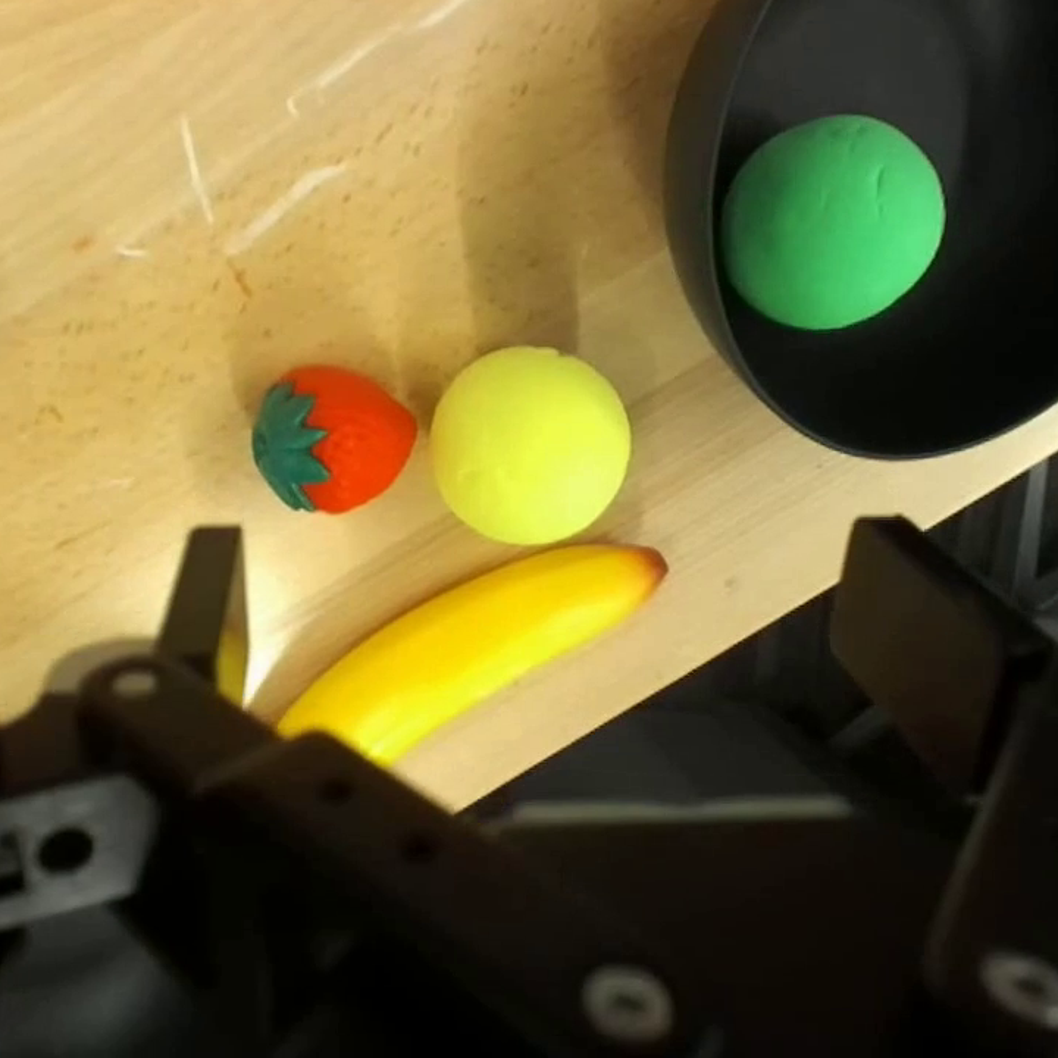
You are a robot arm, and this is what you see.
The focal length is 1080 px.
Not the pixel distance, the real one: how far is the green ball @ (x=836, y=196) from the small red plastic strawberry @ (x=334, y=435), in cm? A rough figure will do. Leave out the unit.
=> 15
